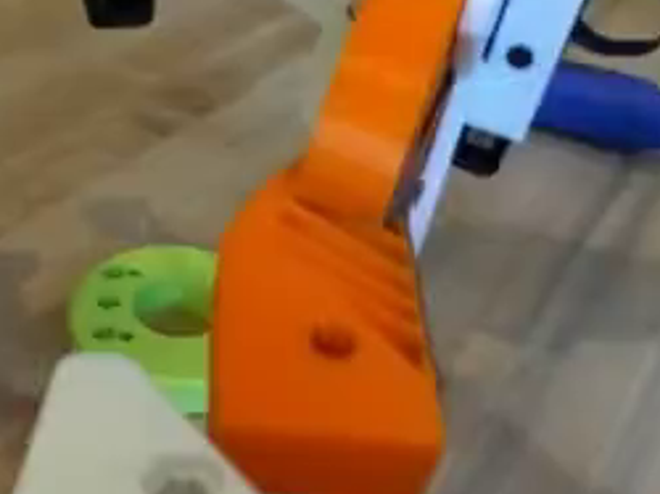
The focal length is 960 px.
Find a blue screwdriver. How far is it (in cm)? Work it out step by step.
Pixel: (611, 109)
Endpoints: (619, 151), (642, 81)
Size in pixels = √((642 − 619)² + (151 − 81)²) = 74 px
Physical size ≈ 4.5 cm
Depth = focal length × physical size ÷ size in pixels = 960 × 4.5 ÷ 74 = 58.4 cm
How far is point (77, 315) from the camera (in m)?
0.391
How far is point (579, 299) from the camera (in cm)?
48.7
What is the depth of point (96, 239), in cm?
46.6
